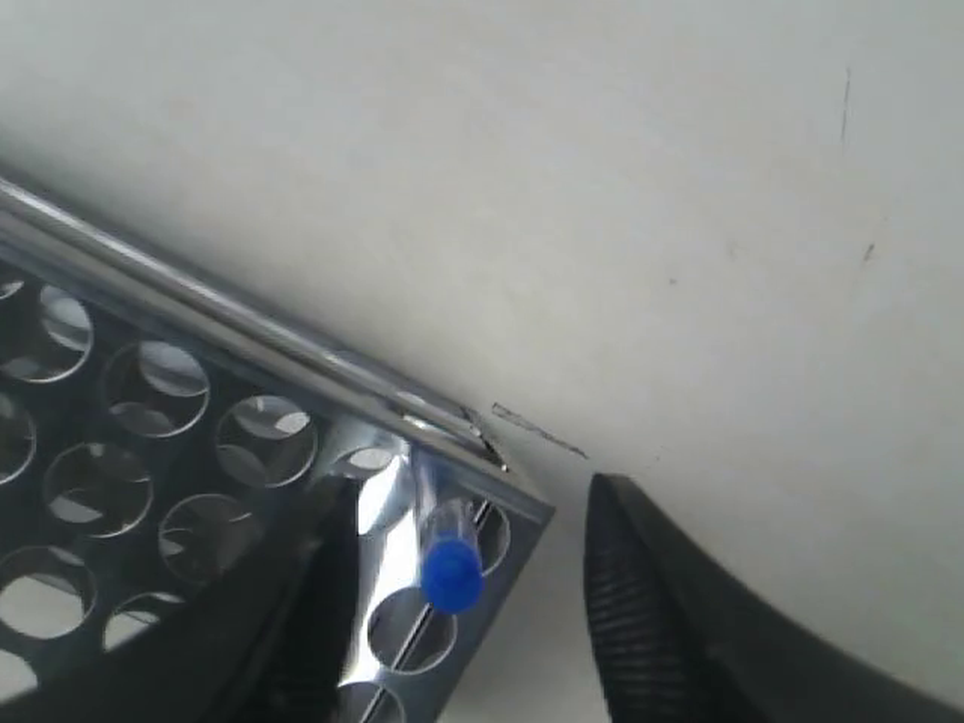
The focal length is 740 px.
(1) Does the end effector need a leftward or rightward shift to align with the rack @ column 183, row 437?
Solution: left
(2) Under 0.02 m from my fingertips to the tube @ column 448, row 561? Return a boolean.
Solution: false
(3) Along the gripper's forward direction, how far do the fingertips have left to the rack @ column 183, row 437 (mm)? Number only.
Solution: 44
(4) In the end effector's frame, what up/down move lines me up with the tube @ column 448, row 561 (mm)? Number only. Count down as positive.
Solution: 22
